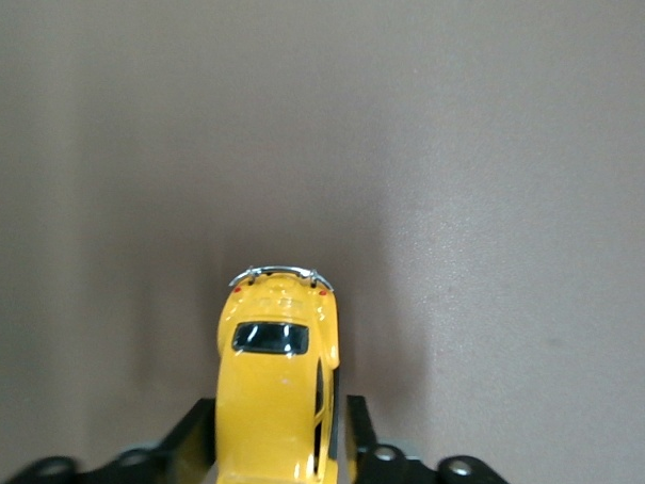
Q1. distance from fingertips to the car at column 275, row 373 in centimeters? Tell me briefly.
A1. The fingertips are 4.8 cm from the car at column 275, row 373.

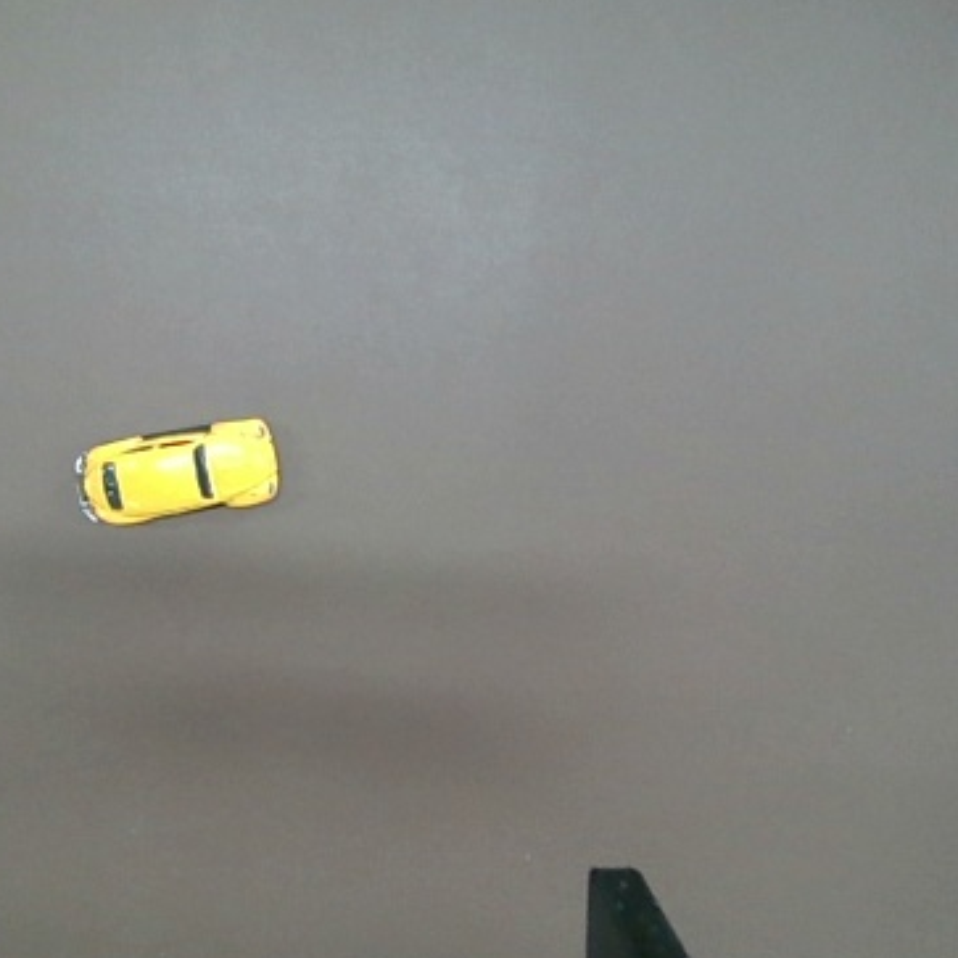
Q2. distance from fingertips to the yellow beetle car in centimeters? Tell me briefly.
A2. The fingertips are 39.1 cm from the yellow beetle car.

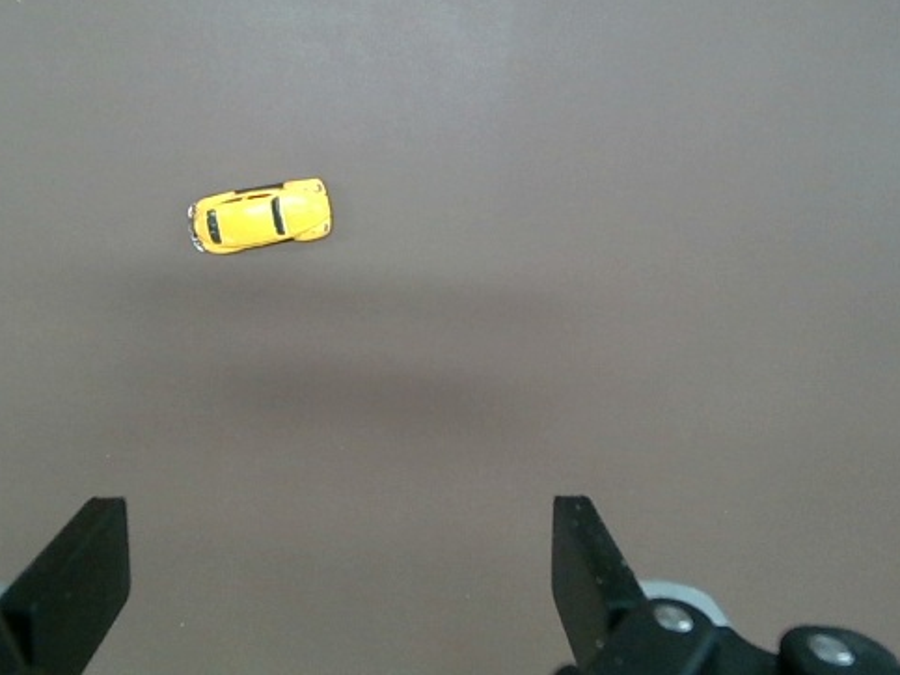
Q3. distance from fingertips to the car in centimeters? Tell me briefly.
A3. The fingertips are 39.2 cm from the car.

